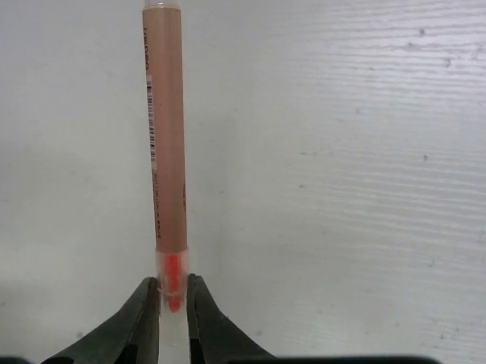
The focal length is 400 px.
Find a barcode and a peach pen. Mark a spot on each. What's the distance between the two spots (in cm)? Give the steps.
Barcode: at (150, 93), depth ≈ 12.1 cm
Peach pen: at (161, 14), depth ≈ 11.2 cm
Offset in the image plane ≈ 2.0 cm
Depth offset = 12.1 - 11.2 = 0.9 cm
Total distance = √(offset in the image plane² + depth offset²) = √(2.0² + 0.9²) = 2.2 cm
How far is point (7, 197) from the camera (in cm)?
28.6
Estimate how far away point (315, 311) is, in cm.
22.5
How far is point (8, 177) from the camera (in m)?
0.283
